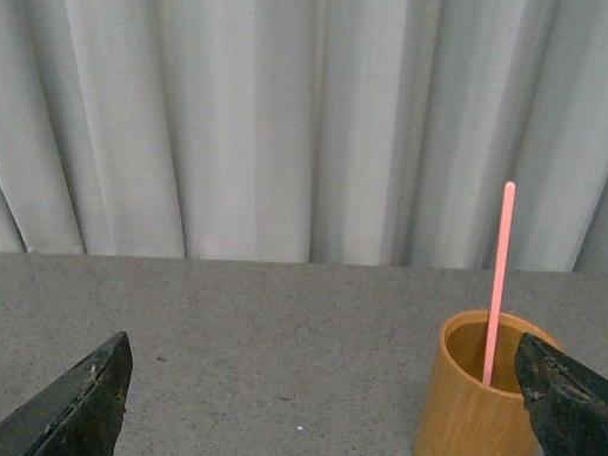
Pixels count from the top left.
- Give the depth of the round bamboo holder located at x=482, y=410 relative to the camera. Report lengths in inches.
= 11.8
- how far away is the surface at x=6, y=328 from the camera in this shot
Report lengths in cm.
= 49.9
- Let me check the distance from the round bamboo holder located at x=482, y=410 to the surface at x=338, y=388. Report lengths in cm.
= 17.4
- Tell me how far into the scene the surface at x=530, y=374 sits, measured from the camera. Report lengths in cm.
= 9.7
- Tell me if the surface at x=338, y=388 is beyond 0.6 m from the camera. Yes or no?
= no
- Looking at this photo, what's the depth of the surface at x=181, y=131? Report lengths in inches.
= 22.5
